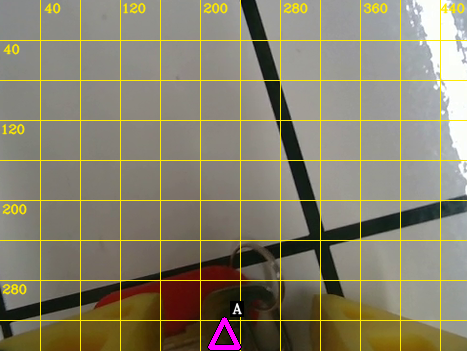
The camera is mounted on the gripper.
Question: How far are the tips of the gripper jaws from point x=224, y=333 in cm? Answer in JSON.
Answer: {"estimate_cm": 1.0}

